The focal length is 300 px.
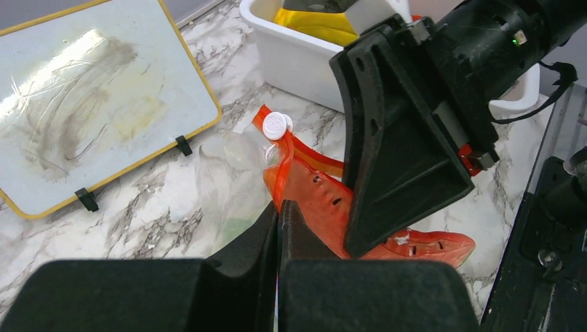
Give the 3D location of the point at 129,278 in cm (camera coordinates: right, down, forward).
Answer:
(-1.8, 1.2, 3.2)

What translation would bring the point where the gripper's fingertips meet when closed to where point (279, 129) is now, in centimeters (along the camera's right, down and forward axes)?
(-0.2, -4.1, 1.6)

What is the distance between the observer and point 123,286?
3.2 cm

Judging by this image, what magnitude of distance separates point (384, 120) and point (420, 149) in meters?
0.03

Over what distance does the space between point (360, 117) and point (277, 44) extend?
309mm

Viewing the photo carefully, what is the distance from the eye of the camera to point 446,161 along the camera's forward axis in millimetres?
159

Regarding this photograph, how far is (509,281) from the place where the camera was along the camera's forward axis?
0.39 meters

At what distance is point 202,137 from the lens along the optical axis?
0.49 m

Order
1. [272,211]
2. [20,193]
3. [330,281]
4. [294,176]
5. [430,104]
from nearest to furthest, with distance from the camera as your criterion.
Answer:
[330,281], [272,211], [430,104], [294,176], [20,193]

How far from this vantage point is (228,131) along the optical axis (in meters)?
0.50

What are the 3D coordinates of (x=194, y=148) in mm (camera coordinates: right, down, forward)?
(-164, -35, 480)

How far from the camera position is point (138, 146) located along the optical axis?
430 millimetres

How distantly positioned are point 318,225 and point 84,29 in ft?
1.36

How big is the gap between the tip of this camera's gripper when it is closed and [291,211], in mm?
27

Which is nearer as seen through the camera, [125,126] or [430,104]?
[430,104]

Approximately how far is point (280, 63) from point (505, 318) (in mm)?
472

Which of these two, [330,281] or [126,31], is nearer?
[330,281]

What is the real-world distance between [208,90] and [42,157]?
23.3 centimetres

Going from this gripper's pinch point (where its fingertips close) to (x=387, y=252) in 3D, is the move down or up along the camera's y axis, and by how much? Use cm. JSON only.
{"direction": "down", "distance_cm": 3.2}

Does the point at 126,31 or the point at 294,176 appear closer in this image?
the point at 294,176

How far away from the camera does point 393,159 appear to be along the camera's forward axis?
0.544 feet

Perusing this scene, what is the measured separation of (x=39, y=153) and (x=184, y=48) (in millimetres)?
236

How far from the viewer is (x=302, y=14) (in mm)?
505

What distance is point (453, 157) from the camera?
0.513 ft

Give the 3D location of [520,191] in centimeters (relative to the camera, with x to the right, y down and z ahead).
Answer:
(35.2, 3.3, 46.5)

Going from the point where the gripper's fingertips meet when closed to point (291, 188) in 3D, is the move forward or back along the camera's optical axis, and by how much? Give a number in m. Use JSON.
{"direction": "forward", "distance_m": 0.027}

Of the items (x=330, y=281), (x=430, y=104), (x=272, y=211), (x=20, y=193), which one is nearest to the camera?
(x=330, y=281)
